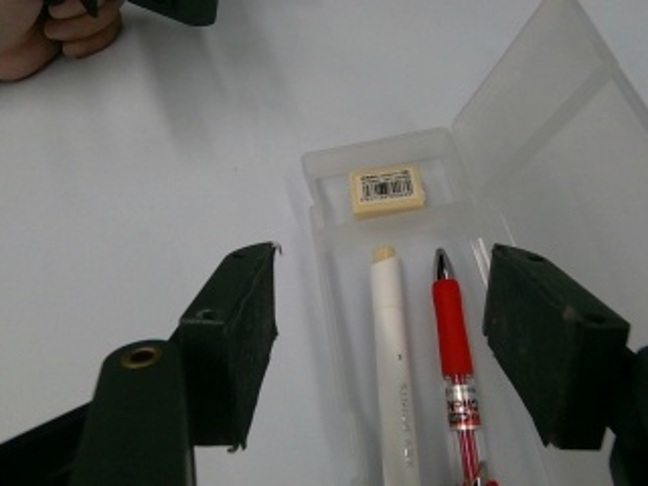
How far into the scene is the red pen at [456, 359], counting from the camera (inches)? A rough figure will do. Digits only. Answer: 7
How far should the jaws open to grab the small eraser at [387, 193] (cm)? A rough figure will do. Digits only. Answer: 3
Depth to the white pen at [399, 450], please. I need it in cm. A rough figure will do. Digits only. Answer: 16
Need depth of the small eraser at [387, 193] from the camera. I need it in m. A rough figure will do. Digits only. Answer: 0.20
